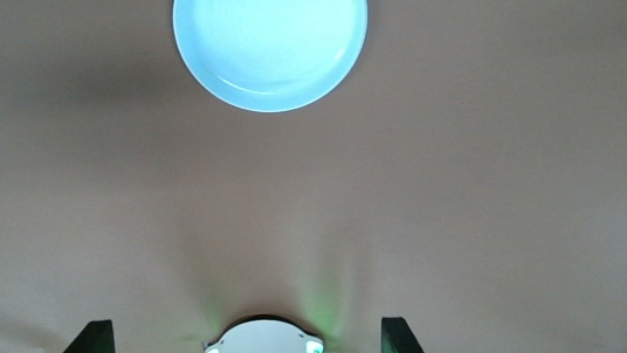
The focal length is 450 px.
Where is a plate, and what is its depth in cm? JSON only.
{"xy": [270, 11], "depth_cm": 44.1}
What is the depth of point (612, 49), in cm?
47.5
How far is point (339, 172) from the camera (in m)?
0.551
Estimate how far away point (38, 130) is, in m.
0.504
